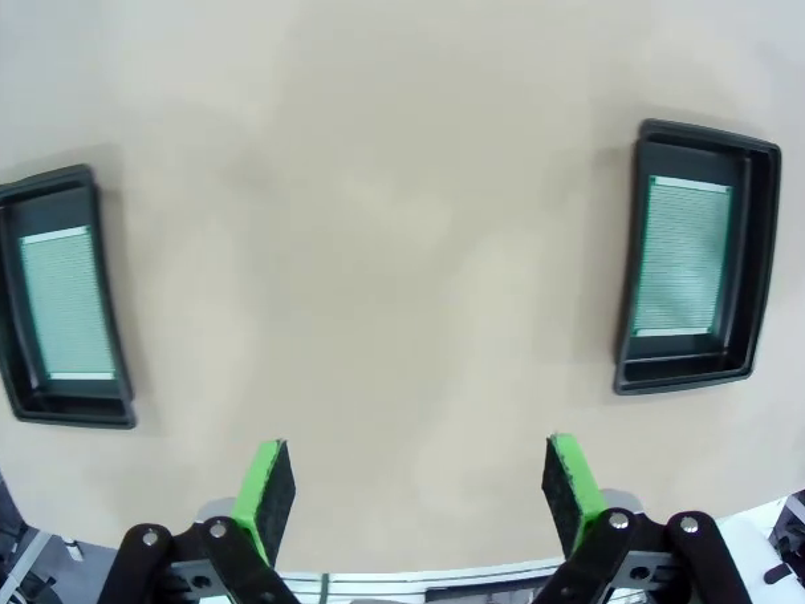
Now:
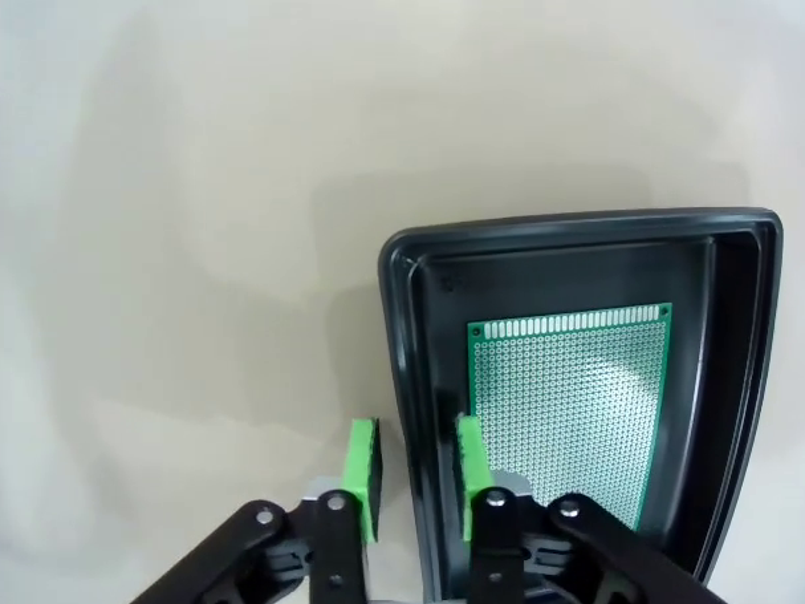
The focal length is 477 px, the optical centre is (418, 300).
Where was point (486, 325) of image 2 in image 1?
[657, 177]
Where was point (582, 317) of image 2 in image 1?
[696, 183]
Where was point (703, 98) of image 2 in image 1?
[749, 95]
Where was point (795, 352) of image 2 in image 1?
[792, 238]
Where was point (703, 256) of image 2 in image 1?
[746, 169]
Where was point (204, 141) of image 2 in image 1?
[549, 62]
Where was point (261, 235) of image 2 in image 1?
[570, 113]
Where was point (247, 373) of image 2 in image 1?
[549, 180]
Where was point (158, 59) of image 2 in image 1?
[527, 15]
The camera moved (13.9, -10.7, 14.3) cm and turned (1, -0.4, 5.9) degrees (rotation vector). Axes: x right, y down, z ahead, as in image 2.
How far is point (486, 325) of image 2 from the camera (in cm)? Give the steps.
Same point in image 1: (657, 177)
Lens distortion: too large to triangulate
Depth by eye ≈ 15.8 cm
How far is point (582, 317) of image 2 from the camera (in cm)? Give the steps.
Same point in image 1: (696, 183)
Lens distortion: too large to triangulate
Depth by eye ≈ 16.1 cm
